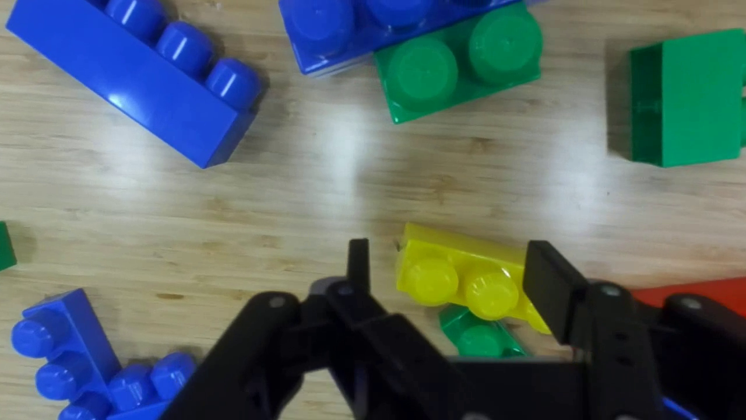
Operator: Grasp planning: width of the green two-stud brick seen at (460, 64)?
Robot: Approximately 1.1 inches
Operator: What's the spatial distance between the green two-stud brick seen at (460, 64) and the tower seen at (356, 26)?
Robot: Approximately 1.7 inches
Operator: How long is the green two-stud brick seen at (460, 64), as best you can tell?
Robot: Approximately 2.3 inches
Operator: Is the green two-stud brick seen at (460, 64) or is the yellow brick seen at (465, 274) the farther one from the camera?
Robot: The yellow brick
